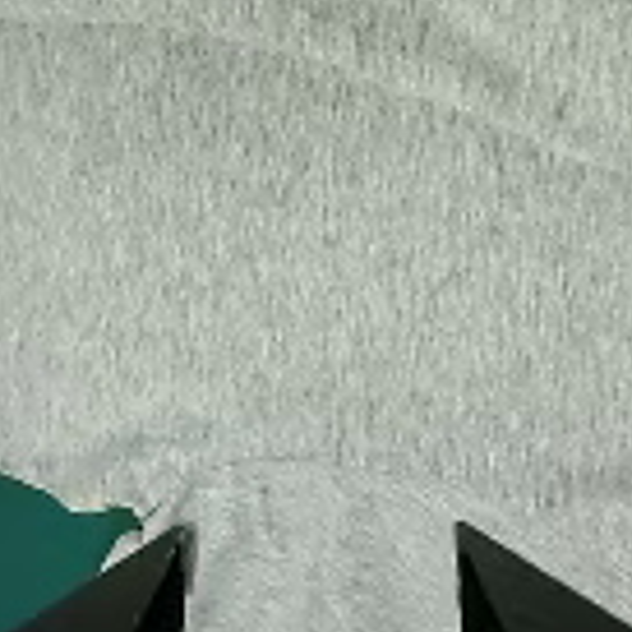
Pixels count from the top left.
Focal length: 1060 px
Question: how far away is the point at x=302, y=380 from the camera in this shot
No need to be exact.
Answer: 35 cm

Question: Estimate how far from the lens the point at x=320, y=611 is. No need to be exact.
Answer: 39 cm

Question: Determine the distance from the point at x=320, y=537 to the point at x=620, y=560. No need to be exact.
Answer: 10 cm

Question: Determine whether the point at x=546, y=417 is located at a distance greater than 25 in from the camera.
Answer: No

